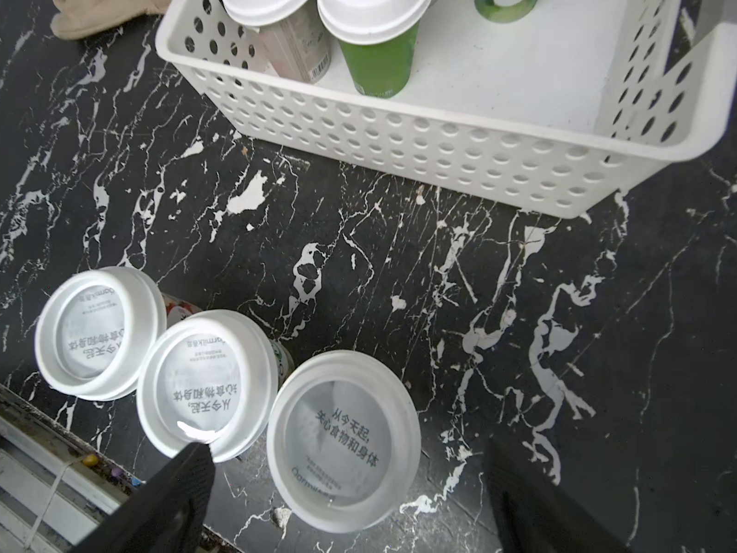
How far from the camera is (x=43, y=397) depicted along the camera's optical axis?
241 mm

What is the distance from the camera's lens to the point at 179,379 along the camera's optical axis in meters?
0.16

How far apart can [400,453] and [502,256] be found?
142mm

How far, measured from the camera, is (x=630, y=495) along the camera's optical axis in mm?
183

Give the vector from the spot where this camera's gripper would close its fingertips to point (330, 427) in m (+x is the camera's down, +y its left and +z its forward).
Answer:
(0.016, 0.013, 0.054)

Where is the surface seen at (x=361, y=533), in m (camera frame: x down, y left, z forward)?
(0.152, 0.005, 0.194)

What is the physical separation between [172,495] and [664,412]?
0.813ft

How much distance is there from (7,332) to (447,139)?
1.303 ft

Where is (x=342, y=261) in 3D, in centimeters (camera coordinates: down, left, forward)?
(-1.0, 2.1, 23.1)

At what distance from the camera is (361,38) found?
0.18 meters

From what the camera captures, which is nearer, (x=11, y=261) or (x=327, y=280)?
(x=327, y=280)

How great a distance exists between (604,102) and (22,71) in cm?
56.5

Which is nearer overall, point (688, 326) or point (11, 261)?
point (688, 326)

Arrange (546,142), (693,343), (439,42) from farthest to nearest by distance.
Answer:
(439,42) → (693,343) → (546,142)

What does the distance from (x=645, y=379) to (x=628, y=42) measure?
20.4cm

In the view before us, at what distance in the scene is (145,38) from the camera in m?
0.30

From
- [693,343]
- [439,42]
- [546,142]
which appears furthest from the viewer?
[439,42]

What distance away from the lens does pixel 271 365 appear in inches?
6.02

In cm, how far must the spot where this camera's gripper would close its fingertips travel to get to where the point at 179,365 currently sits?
11.4

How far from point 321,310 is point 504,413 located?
0.14m

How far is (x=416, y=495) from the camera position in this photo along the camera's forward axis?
19.5 centimetres

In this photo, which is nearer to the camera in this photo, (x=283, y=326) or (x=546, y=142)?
(x=546, y=142)

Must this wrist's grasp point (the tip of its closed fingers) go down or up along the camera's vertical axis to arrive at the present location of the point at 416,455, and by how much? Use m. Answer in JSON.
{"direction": "down", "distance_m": 0.022}

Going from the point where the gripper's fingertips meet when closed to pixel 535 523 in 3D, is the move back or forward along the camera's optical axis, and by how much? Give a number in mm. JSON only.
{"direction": "back", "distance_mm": 20}

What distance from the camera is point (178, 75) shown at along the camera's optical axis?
0.29 metres

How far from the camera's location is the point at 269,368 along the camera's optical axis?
151 mm

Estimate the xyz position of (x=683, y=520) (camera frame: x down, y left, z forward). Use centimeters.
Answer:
(12.3, -17.0, 17.8)
